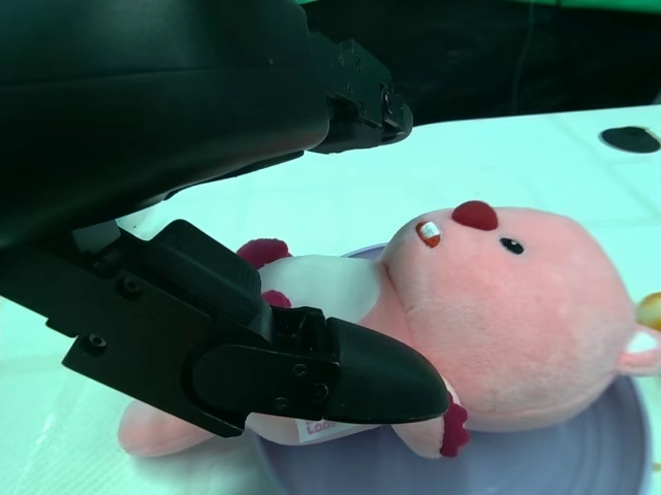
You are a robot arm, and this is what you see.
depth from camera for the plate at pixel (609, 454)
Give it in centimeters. 19.7
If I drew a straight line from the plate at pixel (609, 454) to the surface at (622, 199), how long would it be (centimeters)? 25.5
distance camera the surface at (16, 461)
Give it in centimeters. 21.9
